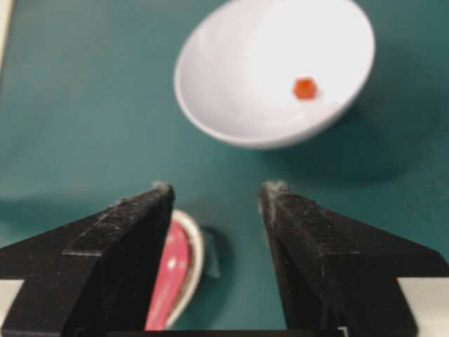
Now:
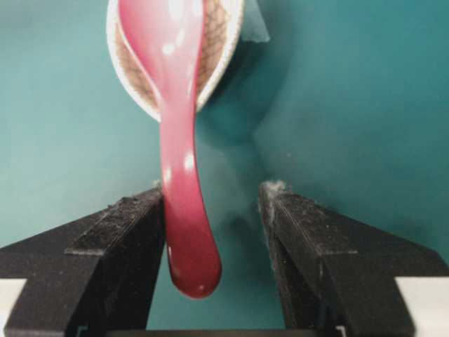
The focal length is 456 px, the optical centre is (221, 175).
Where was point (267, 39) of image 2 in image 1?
[218, 277]
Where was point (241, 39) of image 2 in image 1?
[204, 273]
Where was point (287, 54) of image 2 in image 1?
[228, 289]
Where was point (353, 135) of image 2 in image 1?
out of view
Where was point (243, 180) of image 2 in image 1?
out of view
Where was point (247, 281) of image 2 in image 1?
out of view
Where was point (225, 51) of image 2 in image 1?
[189, 293]
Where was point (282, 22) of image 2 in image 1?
[228, 267]
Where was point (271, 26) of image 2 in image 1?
[221, 268]
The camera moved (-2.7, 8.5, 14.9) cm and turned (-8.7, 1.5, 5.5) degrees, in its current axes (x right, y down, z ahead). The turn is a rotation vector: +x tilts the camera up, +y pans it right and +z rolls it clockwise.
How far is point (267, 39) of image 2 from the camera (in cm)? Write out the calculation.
Match in image 1: (218, 277)
Lens distortion: small
Corrected for the turn = (218, 277) rotated by (8.7, -1.5, -5.5) degrees = (213, 207)
Shift in y = 207 − 39 = 168 px
Pixels from centre = 207 − 175 = 32 px
Depth = (focal length × move down − pixels from centre × move ahead) / shift = (456 × 8.5 − 32 × 14.9) / 168 = (3876 − 476.8) / 168 = 3399.2 / 168 = 20.2 cm
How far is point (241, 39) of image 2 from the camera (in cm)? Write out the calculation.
Match in image 1: (204, 273)
Lens distortion: small
Corrected for the turn = (204, 273) rotated by (8.7, -1.5, -5.5) degrees = (199, 204)
Shift in y = 204 − 39 = 165 px
Pixels from centre = 204 − 175 = 29 px
Depth = (focal length × move down − pixels from centre × move ahead) / shift = (456 × 8.5 − 29 × 14.9) / 165 = (3876 − 432.1) / 165 = 3443.9 / 165 = 20.9 cm
